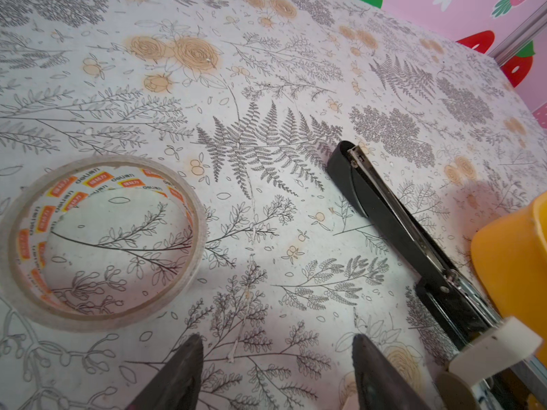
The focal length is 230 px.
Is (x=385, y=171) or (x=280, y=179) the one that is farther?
(x=385, y=171)

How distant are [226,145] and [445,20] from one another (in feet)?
2.12

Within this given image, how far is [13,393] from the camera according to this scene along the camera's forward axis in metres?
0.10

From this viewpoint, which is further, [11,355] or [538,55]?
[538,55]

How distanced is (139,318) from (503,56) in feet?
3.09

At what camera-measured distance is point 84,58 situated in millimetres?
189

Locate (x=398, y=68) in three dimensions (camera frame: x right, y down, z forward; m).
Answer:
(0.202, -0.206, 0.374)

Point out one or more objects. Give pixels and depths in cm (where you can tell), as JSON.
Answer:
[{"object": "beige stapler", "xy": [493, 347], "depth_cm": 13.3}, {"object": "clear tape roll", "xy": [103, 178]}]

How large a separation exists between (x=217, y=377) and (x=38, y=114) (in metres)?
0.20

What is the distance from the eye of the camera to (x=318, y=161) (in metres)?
0.23

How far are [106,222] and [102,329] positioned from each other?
0.06 metres

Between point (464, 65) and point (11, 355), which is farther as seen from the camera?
point (464, 65)

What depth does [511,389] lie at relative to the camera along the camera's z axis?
182 mm

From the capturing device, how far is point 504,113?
1.502ft

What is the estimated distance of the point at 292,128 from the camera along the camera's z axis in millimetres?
234

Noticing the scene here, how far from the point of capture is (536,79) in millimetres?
567

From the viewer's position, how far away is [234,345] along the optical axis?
0.456ft

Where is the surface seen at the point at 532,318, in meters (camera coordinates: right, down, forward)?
(0.232, 0.095, 0.194)
